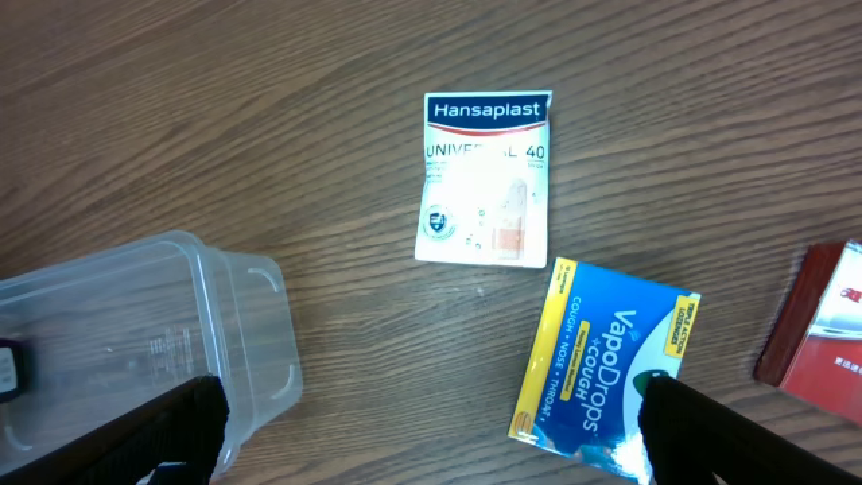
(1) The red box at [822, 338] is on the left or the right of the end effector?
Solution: Right
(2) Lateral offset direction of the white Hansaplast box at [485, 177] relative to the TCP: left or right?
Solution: Right
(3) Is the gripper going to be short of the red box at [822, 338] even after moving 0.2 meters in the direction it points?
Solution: No
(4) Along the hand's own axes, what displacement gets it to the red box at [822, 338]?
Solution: Right 0.204 meters, down 0.068 meters and forward 0.113 meters
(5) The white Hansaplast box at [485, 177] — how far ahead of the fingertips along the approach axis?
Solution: Around 0.179 meters
